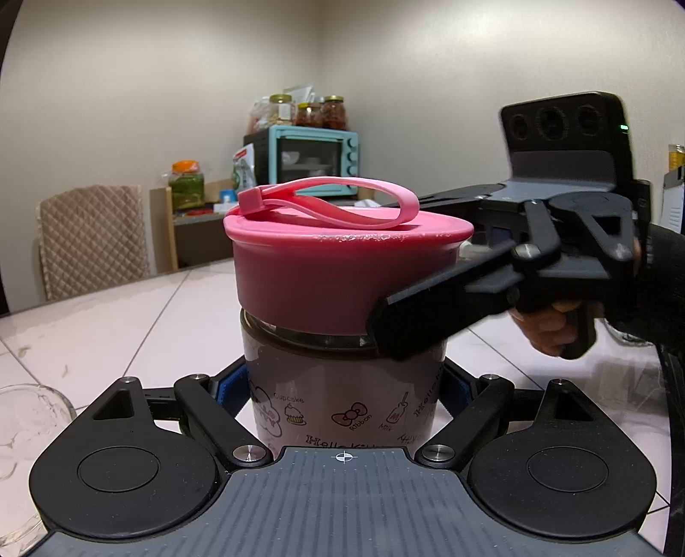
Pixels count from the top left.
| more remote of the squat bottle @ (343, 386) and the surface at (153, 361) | The surface at (153, 361). |
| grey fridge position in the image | Not in frame. |
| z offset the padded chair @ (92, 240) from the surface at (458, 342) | 52.8 centimetres. |
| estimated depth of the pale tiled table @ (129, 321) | 33.2 centimetres. |
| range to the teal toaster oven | 124.9 centimetres. |
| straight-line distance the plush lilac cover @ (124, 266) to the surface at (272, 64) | Not visible. |
